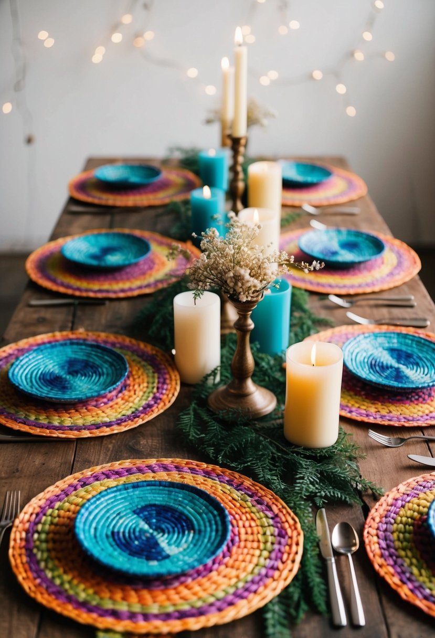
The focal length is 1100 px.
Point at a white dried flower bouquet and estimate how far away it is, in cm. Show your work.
Location: (239, 263)
Edge pixels: (174, 247), (323, 265)
Span in the image = sqrt((323 - 174)^2 + (265 - 247)^2) = 150 px
Physical span: about 22.5 cm
Distance = focal length * physical span / span in the image = 1100 * 22.5 / 150 = 165.0 cm
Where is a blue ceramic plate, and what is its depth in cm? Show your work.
Location: (152, 528)
Edge pixels: (74, 528), (229, 528)
Span in the image = 229 - 74 = 155 px
Physical span: about 20.8 cm
Distance = focal length * physical span / span in the image = 1100 * 20.8 / 155 = 147.6 cm
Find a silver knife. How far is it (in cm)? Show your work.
Location: (331, 570)
Edge pixels: (319, 510), (341, 626)
Span in the image = sqrt((341 - 319)^2 + (626 - 510)^2) = 118 px
Physical span: about 15.3 cm
Distance = focal length * physical span / span in the image = 1100 * 15.3 / 118 = 142.6 cm
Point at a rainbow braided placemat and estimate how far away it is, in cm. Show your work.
Location: (168, 596)
Edge pixels: (9, 555), (300, 551)
Span in the image = sqrt((300 - 9)^2 + (555 - 551)^2) = 291 px
Physical span: about 37.8 cm
Distance = focal length * physical span / span in the image = 1100 * 37.8 / 291 = 142.9 cm
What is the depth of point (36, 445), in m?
1.70
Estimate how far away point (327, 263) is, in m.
2.36
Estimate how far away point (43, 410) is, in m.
1.78
